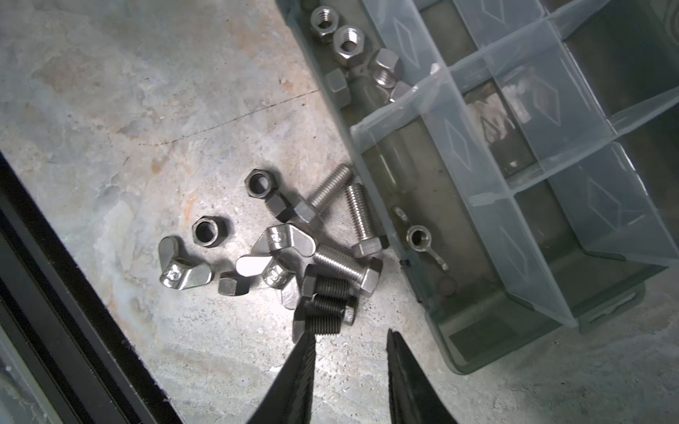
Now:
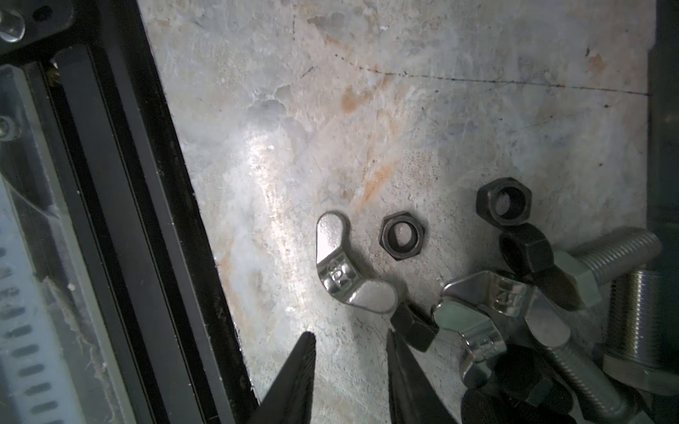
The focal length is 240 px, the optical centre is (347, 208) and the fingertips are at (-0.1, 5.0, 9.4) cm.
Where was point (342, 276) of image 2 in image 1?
[175, 273]
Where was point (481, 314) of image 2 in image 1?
[269, 256]
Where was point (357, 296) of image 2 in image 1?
[187, 281]
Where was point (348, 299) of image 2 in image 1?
[181, 286]
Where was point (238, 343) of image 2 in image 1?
[136, 354]
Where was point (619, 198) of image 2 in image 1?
[333, 151]
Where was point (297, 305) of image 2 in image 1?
[167, 308]
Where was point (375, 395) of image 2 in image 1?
[240, 347]
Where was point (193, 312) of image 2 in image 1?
[98, 346]
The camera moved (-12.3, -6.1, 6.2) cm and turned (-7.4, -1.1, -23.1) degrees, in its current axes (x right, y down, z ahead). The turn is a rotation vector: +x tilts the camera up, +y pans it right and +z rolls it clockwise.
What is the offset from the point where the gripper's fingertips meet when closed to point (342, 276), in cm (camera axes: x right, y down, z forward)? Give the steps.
In image 1: (175, 273)
Lens distortion: small
With the camera's turn undone = (175, 273) rotated by (7.4, 1.1, 23.1) degrees = (178, 171)
Parallax in x = 178 - 342 = -164 px
Pixels from centre = 178 - 347 = -169 px
Depth = (focal length * move right - pixels from centre * move ahead) / parallax = (240 * (-12.3) - (-169) * 6.2) / (-164) = (-2952 - (-1047.8)) / (-164) = -1904.2 / (-164) = 11.6 cm
Right of the camera ~ -0.2 cm
Down from the camera ~ 3.1 cm
From the fingertips = (right, down, depth) - fingertips = (-0.2, 3.1, 11.6) - (-0.1, 5.0, 9.4) = (-0.1, -1.9, 2.2) cm
If I closed now, would that point be between the fingertips? no
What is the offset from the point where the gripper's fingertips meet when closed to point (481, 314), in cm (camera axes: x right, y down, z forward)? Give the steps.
In image 1: (269, 256)
Lens distortion: small
With the camera's turn undone = (269, 256) rotated by (7.4, 1.1, 23.1) degrees = (268, 192)
Parallax in x = 268 - 481 = -213 px
Pixels from centre = 268 - 347 = -79 px
Depth = (focal length * move right - pixels from centre * move ahead) / parallax = (240 * (-12.3) - (-79) * 6.2) / (-213) = (-2952 - (-489.8)) / (-213) = -2462.2 / (-213) = 11.6 cm
Right of the camera ~ 6.5 cm
Down from the camera ~ 4.8 cm
From the fingertips = (right, down, depth) - fingertips = (6.5, 4.8, 11.6) - (-0.1, 5.0, 9.4) = (6.6, -0.2, 2.2) cm
If I closed now, would that point be between the fingertips? no
